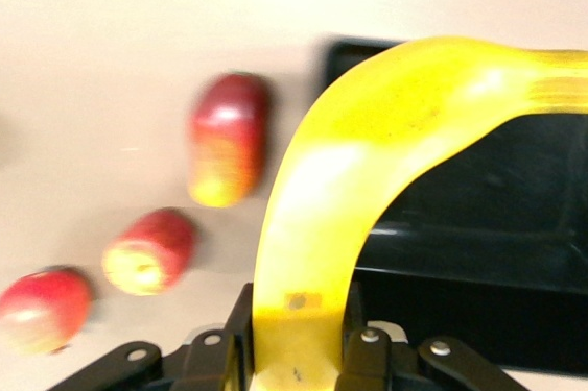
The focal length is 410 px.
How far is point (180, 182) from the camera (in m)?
0.390
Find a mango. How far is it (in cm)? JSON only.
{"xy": [229, 153], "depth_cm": 31.5}
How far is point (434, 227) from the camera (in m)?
0.388
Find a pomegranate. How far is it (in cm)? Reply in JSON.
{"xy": [43, 308], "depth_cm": 37.9}
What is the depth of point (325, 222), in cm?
11.6
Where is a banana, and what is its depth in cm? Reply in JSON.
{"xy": [335, 200], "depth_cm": 11.3}
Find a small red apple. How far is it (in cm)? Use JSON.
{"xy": [150, 251], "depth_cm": 34.6}
